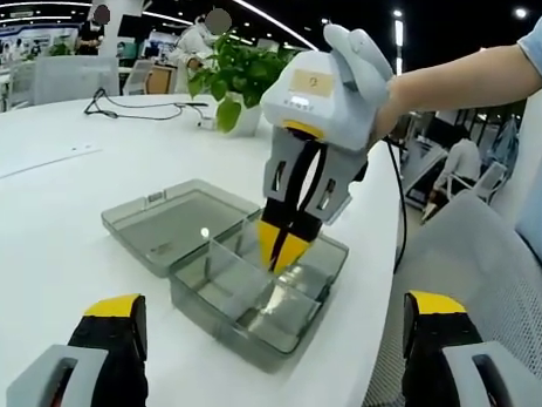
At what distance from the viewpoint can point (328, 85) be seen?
12.2cm

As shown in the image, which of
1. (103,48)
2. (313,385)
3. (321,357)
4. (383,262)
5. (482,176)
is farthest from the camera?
(103,48)

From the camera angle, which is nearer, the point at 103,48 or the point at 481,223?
the point at 481,223

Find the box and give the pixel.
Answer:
[199, 289]

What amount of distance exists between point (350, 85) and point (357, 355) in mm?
225

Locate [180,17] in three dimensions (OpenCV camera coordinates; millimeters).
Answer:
(-1971, -3970, 3932)

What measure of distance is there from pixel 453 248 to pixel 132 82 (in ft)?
10.052

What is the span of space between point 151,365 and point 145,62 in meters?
3.006

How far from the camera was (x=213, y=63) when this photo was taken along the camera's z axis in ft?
2.060

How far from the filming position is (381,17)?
3.129m

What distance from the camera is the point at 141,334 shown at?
8.2 centimetres

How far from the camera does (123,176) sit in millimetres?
354

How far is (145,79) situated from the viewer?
8.007 ft

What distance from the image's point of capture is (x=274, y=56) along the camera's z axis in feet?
1.991

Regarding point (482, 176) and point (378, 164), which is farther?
point (482, 176)

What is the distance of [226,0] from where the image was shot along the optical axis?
3770 millimetres

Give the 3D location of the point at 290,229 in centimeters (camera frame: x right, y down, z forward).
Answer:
(1.6, 2.1, 20.3)
